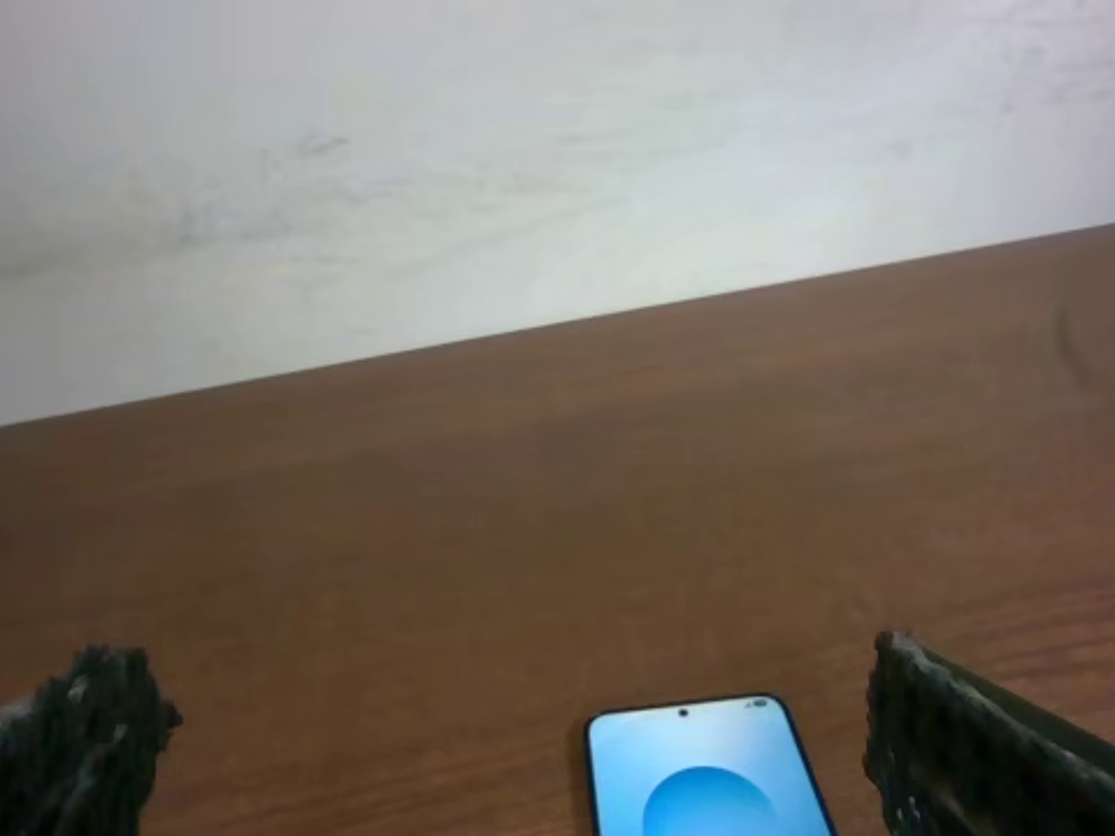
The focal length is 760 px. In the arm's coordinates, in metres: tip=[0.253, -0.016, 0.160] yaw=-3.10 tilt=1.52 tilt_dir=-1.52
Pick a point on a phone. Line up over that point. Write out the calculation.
Phone: pixel (700, 774)
Spot straight below the gripper: below the picture
Gap right in the picture ≈ 0.042 m
Gap up in the picture ≈ 0.100 m
Picture right, in the arm's axes = (cos(yaw), sin(yaw)) = (cos(-3.10), sin(-3.10)) = (-0.999, -0.042)
Picture up, in the arm's axes = (-sin(yaw), cos(yaw)) = (0.042, -0.999)
Move = gap right × picture right + gap up × picture up = 0.042 × (-0.999, -0.042) + 0.100 × (0.042, -0.999) = (-0.038, -0.102) m
Target = tip + move = (0.253, -0.016) + (-0.038, -0.102) = (0.215, -0.118) m
Length of the move = √((-0.038)² + (-0.102)²) = 0.109 m
Lined up already (within 0.02 m)? 0.109 ≥ 0.02, so no
